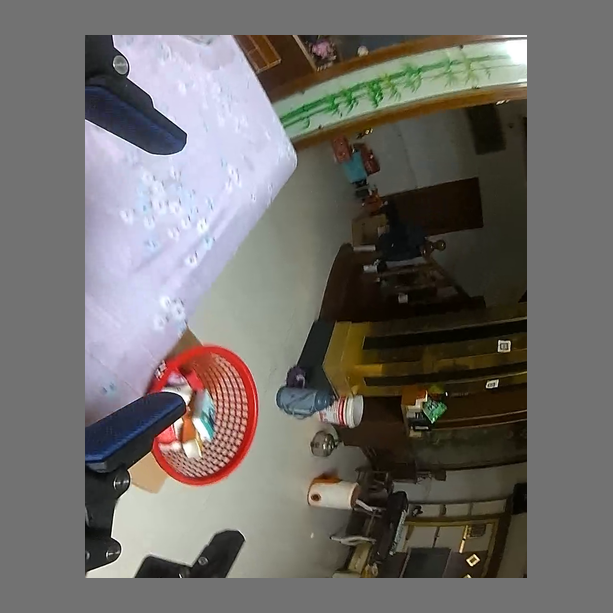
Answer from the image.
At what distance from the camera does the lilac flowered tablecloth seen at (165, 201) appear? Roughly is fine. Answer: 0.35 metres
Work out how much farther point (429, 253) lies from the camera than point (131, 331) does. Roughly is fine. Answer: 2.71 metres
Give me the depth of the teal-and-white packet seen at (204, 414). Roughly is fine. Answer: 0.41 metres
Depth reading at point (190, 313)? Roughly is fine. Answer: 0.38 metres
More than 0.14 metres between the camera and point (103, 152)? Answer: Yes
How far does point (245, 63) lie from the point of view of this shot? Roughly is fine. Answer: 0.56 metres
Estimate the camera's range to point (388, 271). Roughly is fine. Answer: 3.36 metres
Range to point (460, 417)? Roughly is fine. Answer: 2.40 metres
